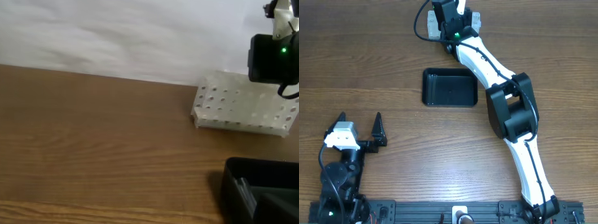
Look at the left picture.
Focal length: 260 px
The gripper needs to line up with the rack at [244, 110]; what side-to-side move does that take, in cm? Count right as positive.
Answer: +20.3
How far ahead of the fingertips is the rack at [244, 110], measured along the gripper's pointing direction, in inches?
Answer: 14.1
